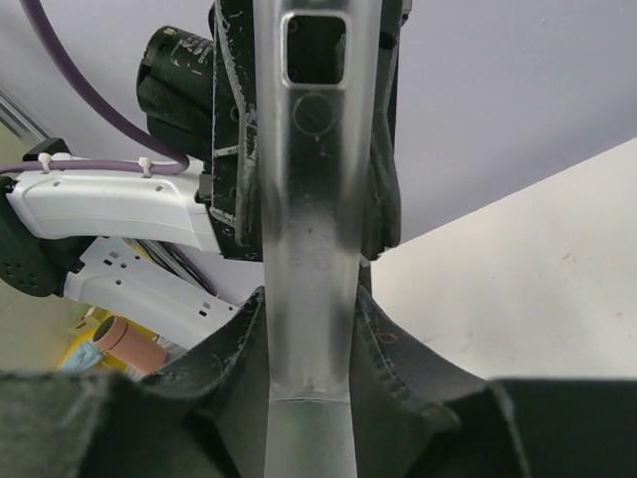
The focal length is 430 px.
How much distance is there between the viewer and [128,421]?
0.128 feet

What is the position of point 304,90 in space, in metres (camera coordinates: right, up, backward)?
(-0.003, 0.030, -0.088)

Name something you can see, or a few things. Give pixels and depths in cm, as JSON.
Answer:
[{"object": "handle", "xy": [311, 249], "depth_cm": 10.6}]

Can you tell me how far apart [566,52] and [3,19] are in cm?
76.4

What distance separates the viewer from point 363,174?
0.330ft

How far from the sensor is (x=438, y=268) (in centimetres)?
61.0

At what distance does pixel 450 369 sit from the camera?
0.077 m

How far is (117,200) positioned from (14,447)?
33.2 cm

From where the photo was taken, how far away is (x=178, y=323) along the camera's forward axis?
43.1 cm

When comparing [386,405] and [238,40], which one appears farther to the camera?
[238,40]

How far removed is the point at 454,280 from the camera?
0.574 m

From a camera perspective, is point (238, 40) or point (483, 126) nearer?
point (238, 40)

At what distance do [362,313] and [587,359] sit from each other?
0.387 m

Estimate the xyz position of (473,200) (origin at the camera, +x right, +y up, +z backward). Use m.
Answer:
(0.252, 0.063, -0.702)

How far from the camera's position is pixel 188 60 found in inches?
9.57

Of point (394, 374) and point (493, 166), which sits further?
point (493, 166)

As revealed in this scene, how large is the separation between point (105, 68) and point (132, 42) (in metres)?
0.062

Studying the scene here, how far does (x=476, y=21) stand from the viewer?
1.817ft
